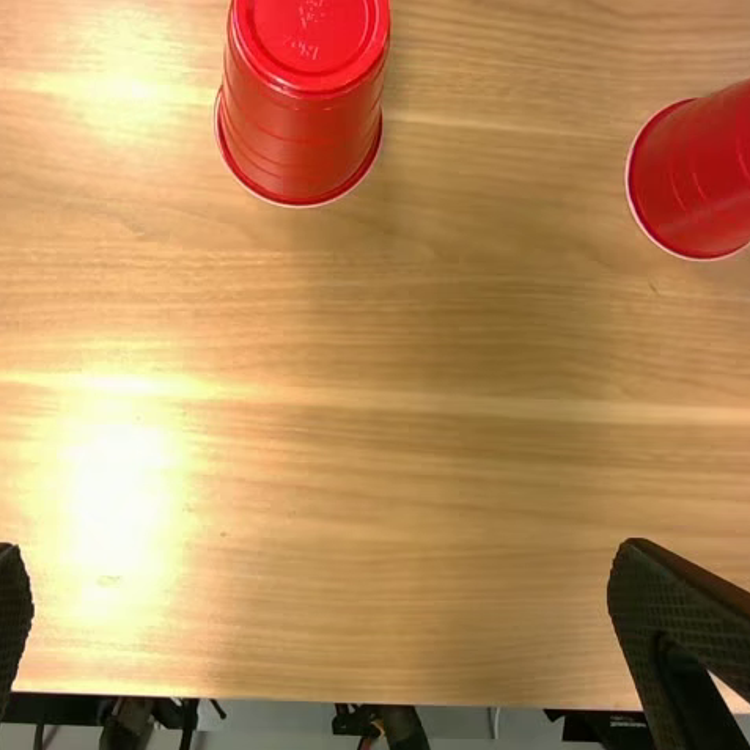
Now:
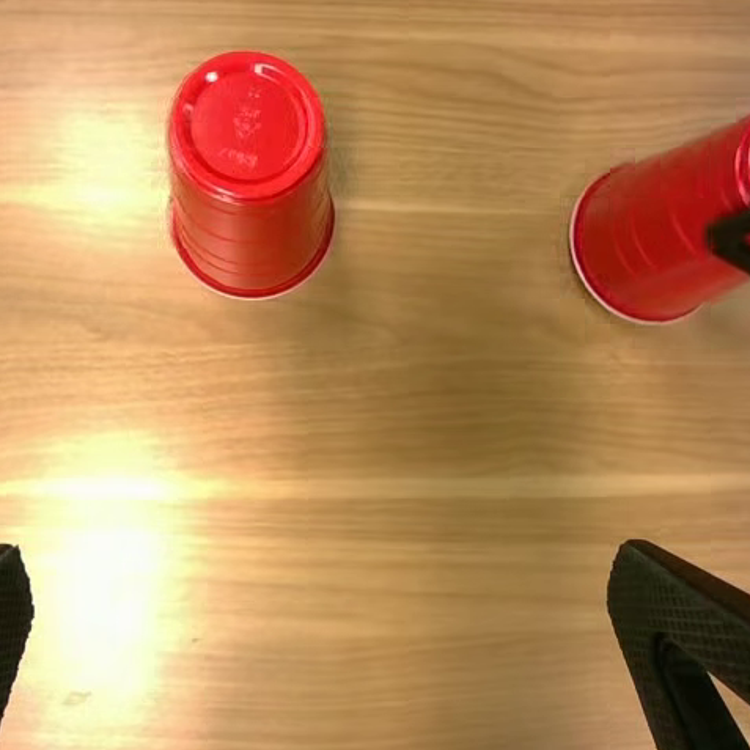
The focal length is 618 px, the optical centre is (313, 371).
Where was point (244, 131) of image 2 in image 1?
[308, 19]
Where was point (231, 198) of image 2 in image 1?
[289, 90]
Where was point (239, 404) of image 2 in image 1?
[276, 311]
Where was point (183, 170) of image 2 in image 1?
[241, 55]
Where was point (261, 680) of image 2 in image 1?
[284, 574]
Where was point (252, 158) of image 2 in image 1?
[313, 48]
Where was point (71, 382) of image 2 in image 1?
[112, 280]
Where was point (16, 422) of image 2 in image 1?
[57, 316]
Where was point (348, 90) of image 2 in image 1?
out of view
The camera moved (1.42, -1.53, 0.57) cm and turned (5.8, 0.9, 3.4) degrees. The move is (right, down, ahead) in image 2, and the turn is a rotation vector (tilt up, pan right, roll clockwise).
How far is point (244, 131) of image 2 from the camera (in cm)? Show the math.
In image 1: (308, 19)
Lens distortion: small
Without the rotation = (308, 19) rotated by (-5.8, -0.9, -3.4) degrees = (281, 99)
Parallax in x = 281 - 244 = 37 px
Pixels from centre = 281 - 313 = -32 px
Depth = (focal length · move right - pixels from centre · move ahead) / parallax = (618 · 1.42 - (-32) · 0.57) / 37 = (877.56 - (-18.24)) / 37 = 895.8 / 37 = 24.2 cm
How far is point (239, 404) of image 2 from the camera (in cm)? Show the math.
In image 1: (276, 311)
Lens distortion: small
Without the rotation = (276, 311) rotated by (-5.8, -0.9, -3.4) degrees = (265, 376)
Parallax in y = 376 - 404 = -28 px
Pixels from centre = 376 - 371 = 5 px
Depth = (focal length · move down - pixels from centre · move ahead) / parallax = (618 · (-1.53) - 5 · 0.57) / (-28) = (-945.54 - 2.85) / (-28) = -948.39 / (-28) = 33.9 cm
